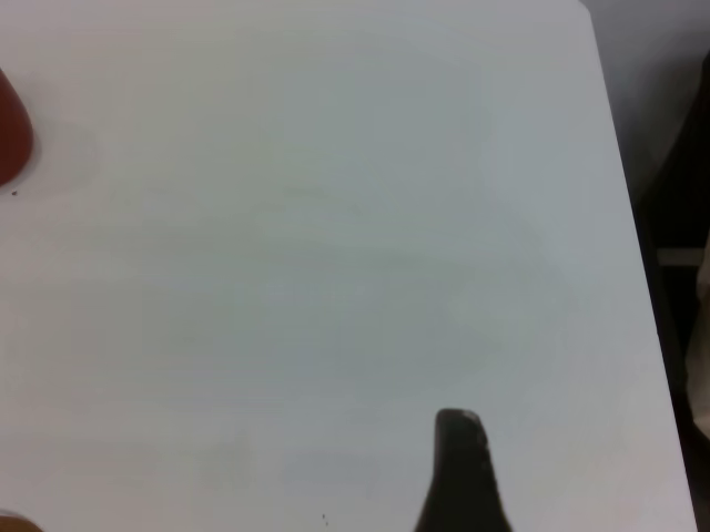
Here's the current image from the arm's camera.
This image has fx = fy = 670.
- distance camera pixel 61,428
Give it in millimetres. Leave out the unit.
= 427
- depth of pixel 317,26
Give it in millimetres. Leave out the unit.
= 636
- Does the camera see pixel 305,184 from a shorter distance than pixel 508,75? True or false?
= True.
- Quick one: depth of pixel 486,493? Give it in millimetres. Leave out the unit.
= 98
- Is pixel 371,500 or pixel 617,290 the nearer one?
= pixel 371,500
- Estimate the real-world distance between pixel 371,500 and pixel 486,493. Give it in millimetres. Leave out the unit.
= 343
